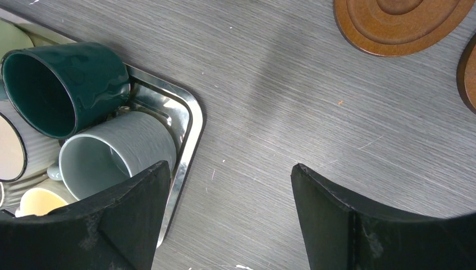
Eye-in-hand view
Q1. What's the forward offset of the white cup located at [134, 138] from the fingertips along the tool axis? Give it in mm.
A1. 81mm

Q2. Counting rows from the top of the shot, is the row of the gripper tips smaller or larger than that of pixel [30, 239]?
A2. Smaller

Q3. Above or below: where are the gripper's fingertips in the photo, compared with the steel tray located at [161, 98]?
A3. Below

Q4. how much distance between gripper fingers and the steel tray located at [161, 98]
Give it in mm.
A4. 184mm

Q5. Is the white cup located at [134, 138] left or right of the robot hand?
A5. Left

